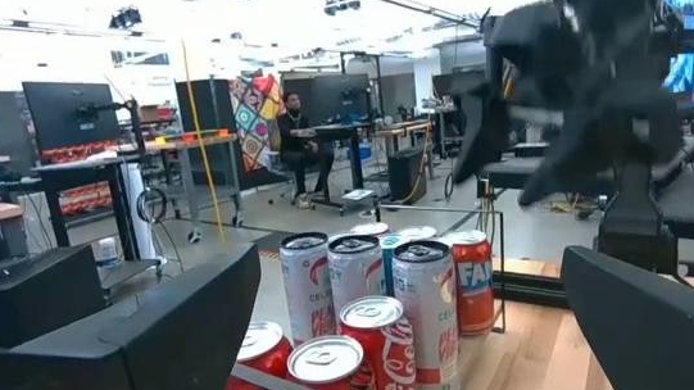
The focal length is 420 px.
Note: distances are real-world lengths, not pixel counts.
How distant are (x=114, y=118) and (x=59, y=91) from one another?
0.463 meters

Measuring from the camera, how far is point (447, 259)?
389 millimetres

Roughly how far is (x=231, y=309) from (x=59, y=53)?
19.879 feet

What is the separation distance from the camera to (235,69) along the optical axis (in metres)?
5.674

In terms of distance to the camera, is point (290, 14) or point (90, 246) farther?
point (290, 14)

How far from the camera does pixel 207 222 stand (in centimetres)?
460.4

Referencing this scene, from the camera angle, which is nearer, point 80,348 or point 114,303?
point 80,348

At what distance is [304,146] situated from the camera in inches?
185.63

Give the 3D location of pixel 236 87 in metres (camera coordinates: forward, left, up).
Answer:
(5.612, 1.457, 1.428)

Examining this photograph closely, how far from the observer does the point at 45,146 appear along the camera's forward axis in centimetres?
265.7

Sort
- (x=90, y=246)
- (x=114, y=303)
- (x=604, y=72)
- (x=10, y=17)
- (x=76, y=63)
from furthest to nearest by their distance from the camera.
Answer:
(x=76, y=63)
(x=10, y=17)
(x=114, y=303)
(x=90, y=246)
(x=604, y=72)

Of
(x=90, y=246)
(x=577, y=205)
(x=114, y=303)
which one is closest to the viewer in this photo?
(x=90, y=246)

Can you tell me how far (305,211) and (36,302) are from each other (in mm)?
2872

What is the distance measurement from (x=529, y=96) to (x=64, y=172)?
3247 mm

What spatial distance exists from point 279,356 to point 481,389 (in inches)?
11.28

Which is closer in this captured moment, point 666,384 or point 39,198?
point 666,384

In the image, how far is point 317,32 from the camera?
18.580 feet

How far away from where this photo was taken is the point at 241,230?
4.198m

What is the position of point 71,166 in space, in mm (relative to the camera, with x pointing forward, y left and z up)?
(2775, 1771, 187)

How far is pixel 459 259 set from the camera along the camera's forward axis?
19.15 inches

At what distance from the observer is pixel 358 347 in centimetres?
30.6

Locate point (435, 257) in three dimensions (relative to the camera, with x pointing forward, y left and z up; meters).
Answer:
(0.384, -0.083, -0.058)

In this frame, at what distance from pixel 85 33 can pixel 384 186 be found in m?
3.914
